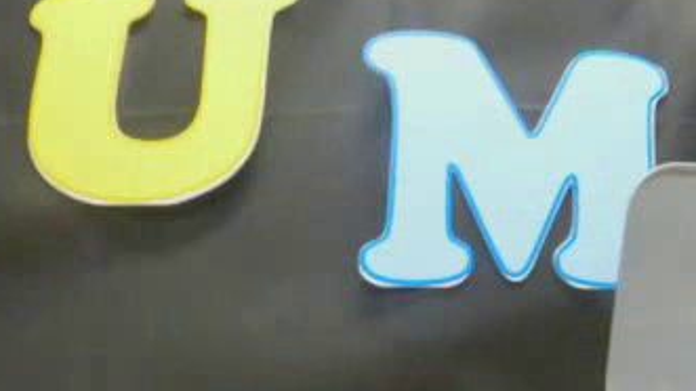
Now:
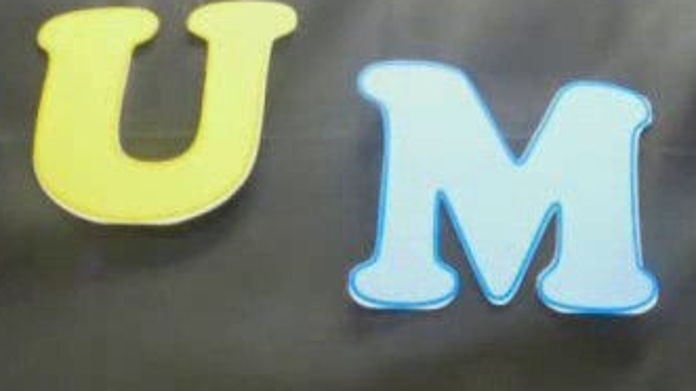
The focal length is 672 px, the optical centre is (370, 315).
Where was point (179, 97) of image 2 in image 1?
[178, 74]
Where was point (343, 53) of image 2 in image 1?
[348, 25]
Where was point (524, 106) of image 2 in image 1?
[536, 76]
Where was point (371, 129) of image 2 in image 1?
[378, 102]
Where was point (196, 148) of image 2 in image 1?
[196, 125]
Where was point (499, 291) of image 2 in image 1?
[515, 267]
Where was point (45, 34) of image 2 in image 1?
[37, 14]
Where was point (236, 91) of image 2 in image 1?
[237, 66]
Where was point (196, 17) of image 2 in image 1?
out of view
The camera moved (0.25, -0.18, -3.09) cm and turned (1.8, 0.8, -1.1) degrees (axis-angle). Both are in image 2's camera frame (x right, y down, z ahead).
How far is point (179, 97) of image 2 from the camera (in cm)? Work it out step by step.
Match in image 1: (178, 74)
Lens distortion: too large to triangulate
Depth ~ 84.1 cm
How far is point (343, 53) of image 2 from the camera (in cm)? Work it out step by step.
Match in image 1: (348, 25)
Lens distortion: too large to triangulate
Depth ~ 85.0 cm
